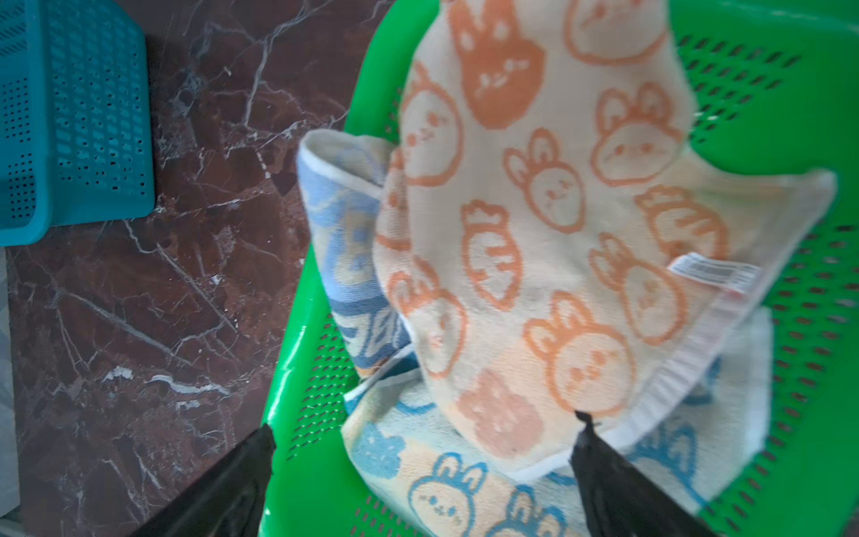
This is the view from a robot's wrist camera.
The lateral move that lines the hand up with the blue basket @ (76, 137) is 28.8 cm left.
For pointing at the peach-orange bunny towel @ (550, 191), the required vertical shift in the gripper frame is up.
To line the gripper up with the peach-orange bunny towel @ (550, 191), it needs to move 8.1 cm right.
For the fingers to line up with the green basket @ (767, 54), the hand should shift 16.4 cm right.
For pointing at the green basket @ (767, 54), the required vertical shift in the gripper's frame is up.
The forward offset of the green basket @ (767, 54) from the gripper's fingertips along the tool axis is 10.4 cm.
